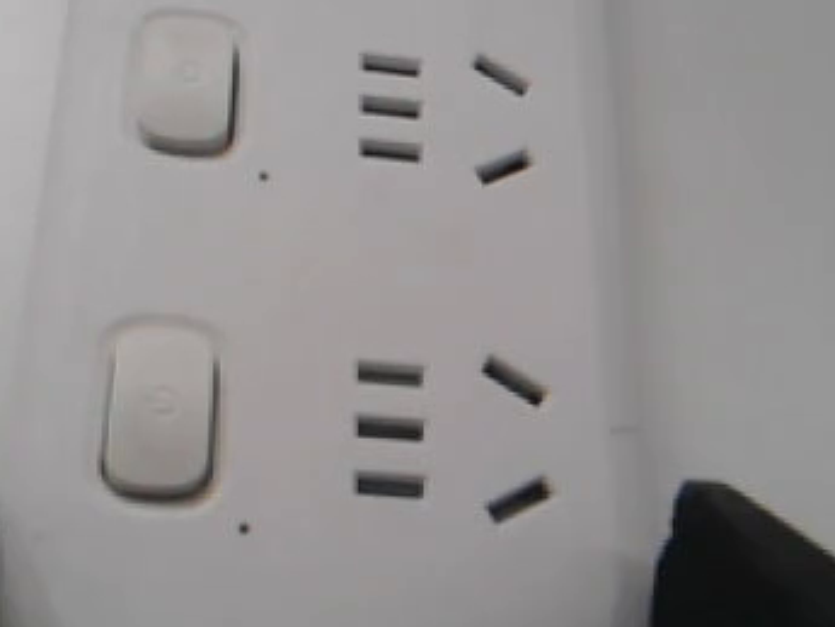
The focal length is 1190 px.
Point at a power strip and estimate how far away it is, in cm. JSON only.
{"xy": [311, 531], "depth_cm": 11.7}
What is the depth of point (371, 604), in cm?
11.5
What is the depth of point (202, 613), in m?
0.112
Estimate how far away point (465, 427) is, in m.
0.125
